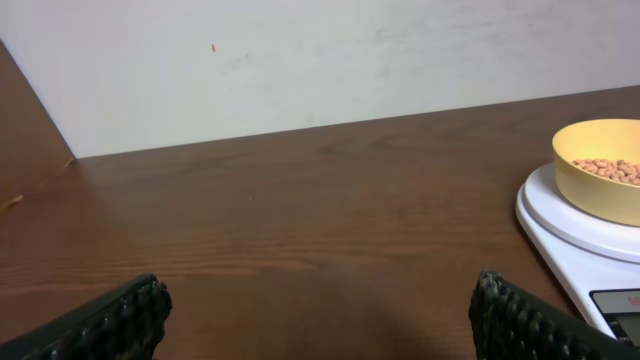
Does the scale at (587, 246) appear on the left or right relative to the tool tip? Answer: right
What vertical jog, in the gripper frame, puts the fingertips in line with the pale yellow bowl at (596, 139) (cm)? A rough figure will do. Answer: 3 centimetres down
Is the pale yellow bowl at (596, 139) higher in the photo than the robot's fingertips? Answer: yes
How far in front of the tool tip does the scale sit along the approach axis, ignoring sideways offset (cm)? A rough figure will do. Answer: 14 centimetres
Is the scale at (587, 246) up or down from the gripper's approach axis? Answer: down
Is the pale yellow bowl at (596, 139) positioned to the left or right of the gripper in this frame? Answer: right
